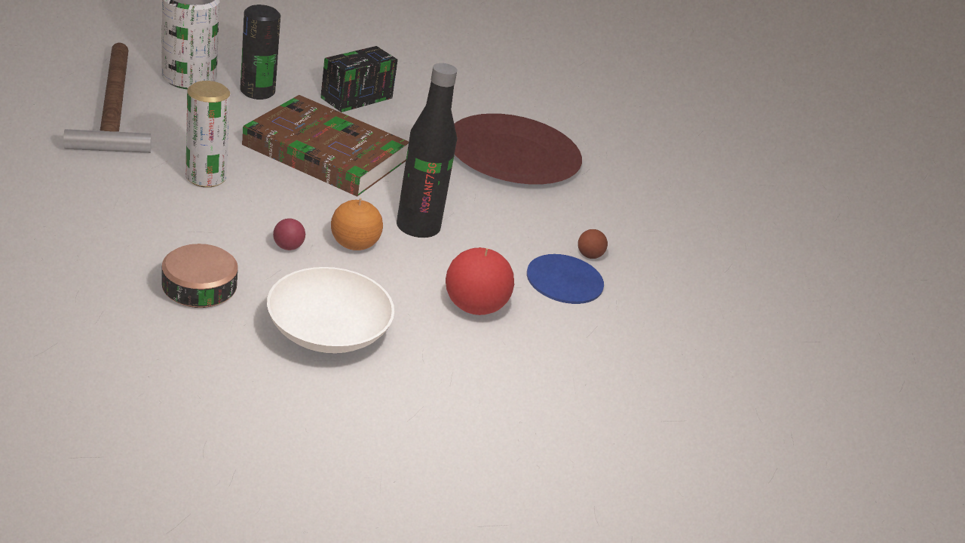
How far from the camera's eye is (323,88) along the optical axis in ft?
5.529

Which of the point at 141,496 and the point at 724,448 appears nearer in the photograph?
the point at 141,496

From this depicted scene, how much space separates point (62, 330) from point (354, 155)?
493 millimetres

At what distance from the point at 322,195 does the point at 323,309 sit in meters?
0.252

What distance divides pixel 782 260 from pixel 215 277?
31.30 inches

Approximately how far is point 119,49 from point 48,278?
1.795ft

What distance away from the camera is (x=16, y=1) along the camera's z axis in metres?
1.785

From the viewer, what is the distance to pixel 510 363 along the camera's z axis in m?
1.261

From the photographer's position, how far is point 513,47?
6.508 feet

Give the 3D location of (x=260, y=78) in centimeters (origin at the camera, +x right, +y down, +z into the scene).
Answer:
(-33.4, -29.0, 163.5)

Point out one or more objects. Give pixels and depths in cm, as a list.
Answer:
- book [326, 144]: 152.6 cm
- can [259, 51]: 160.9 cm

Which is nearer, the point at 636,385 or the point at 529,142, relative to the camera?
the point at 636,385

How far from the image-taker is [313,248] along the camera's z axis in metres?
1.374

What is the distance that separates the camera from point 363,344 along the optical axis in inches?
46.93

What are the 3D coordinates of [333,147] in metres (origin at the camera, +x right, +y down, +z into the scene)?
(-0.208, -0.174, 1.523)

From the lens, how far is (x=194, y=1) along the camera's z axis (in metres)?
1.564

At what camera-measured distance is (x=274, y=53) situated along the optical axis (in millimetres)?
1625

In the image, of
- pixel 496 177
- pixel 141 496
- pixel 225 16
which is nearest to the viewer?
pixel 141 496
